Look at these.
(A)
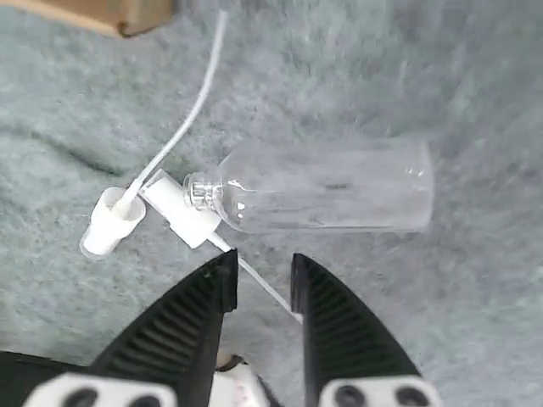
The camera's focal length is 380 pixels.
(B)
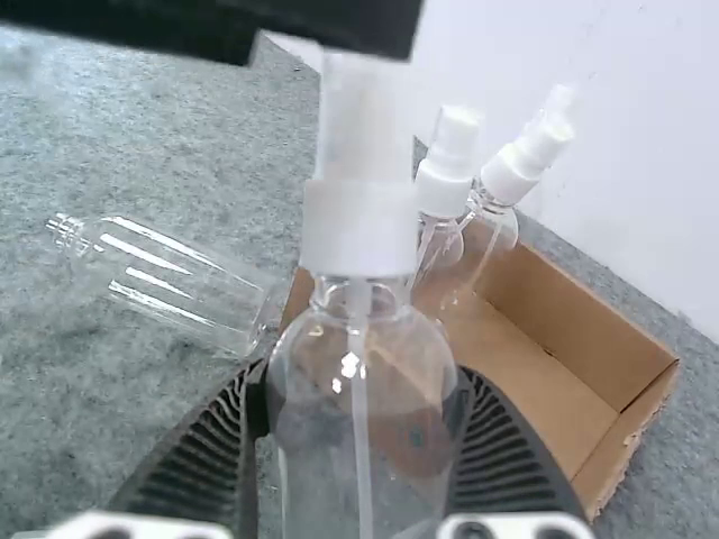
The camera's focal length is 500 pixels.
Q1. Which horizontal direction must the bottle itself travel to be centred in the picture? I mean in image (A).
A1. Left

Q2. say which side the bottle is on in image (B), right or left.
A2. Left

